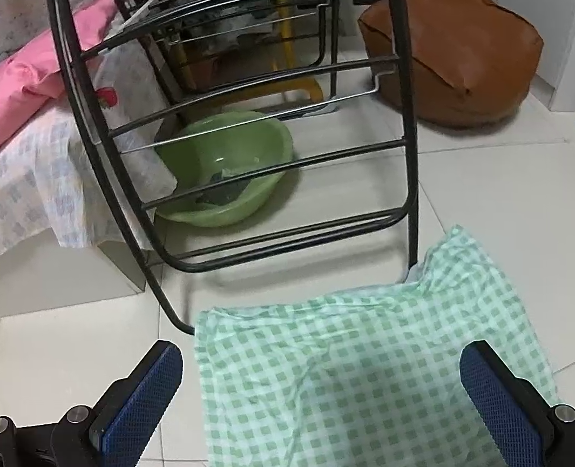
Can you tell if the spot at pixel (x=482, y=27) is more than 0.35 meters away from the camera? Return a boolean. True
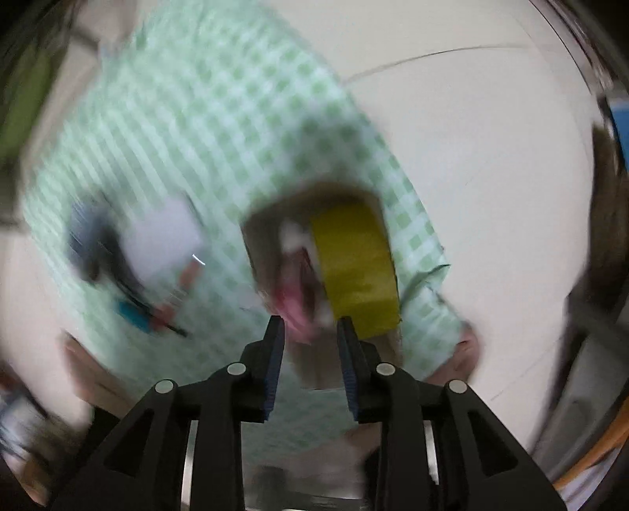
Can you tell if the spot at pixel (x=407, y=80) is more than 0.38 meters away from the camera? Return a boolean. False
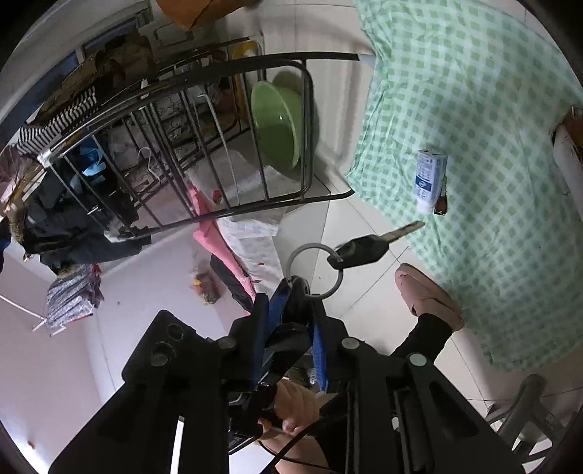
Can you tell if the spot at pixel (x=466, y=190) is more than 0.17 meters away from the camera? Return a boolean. True
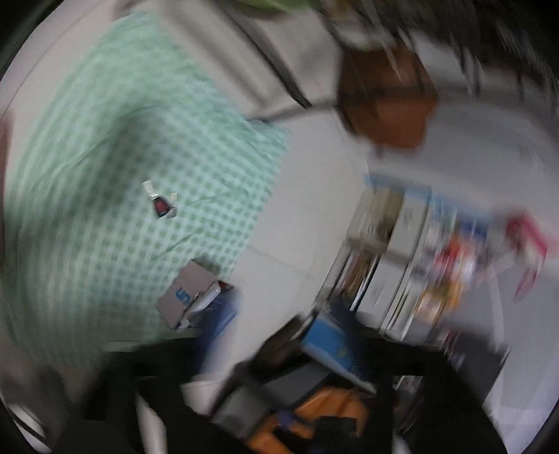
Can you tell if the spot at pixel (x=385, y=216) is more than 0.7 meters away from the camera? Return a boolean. True
